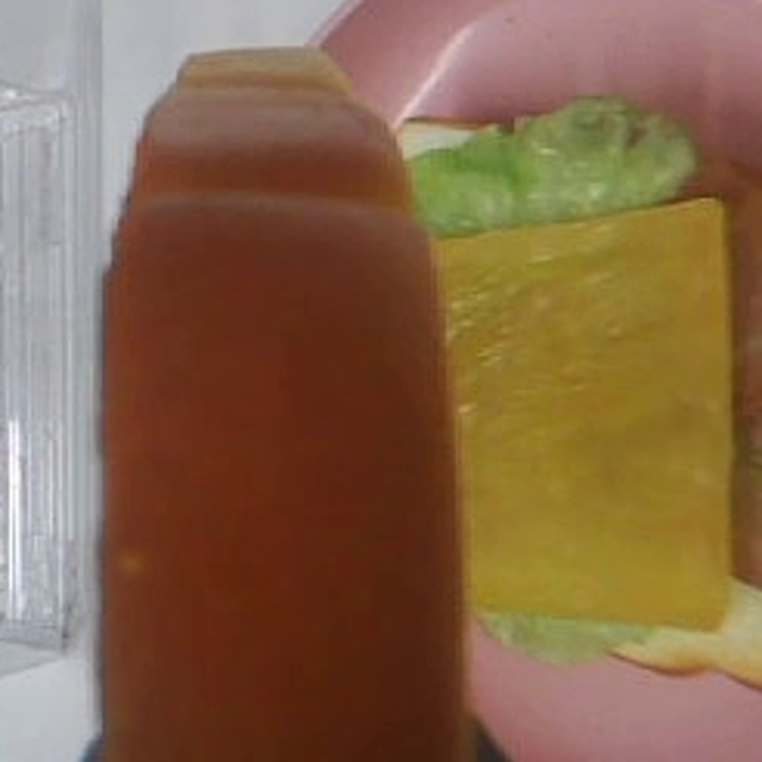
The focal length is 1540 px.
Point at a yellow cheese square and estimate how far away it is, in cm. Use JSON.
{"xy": [586, 326], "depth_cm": 32.0}
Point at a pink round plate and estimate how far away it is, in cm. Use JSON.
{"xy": [704, 1], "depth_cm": 32.8}
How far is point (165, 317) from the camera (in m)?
0.082
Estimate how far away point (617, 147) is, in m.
0.319
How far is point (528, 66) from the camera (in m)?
0.361
